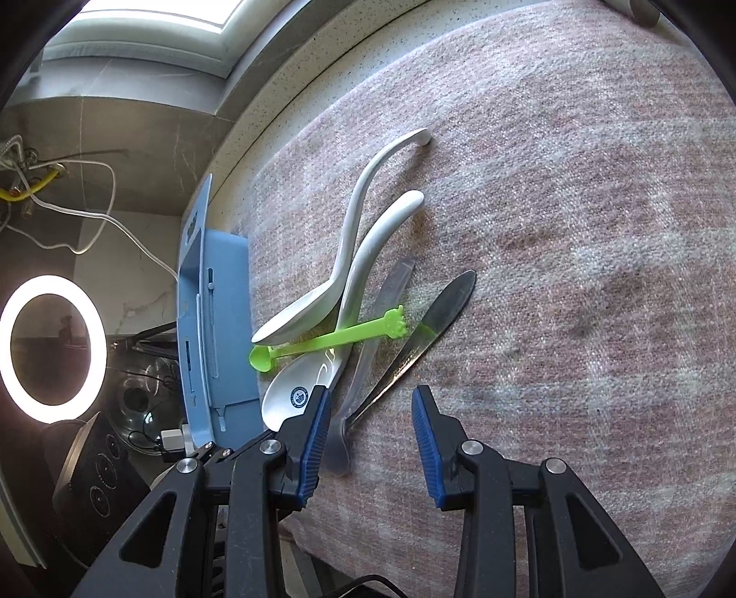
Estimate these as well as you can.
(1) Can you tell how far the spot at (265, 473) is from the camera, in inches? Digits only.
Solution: 2.6
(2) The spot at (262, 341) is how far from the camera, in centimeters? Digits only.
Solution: 16.9
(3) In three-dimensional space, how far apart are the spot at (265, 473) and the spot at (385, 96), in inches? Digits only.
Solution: 8.0
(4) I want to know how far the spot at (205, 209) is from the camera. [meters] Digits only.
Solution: 0.235
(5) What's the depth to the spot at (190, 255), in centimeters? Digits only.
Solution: 31.7
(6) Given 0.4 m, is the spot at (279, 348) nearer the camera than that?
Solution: yes
